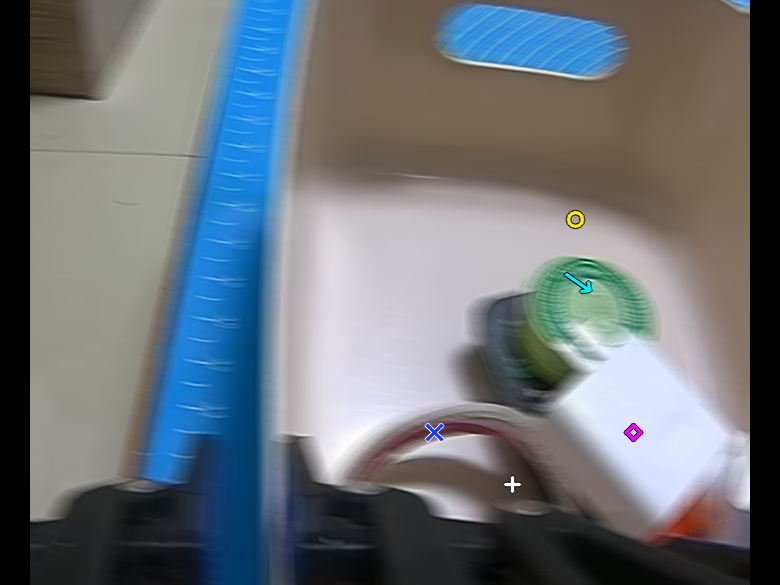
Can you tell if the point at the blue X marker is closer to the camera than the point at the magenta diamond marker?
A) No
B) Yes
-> A
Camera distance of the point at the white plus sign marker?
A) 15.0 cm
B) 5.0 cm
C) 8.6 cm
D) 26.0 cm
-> D
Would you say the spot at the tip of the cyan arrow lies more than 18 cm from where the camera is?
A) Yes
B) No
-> A
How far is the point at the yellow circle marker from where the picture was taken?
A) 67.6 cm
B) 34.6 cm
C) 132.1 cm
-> B
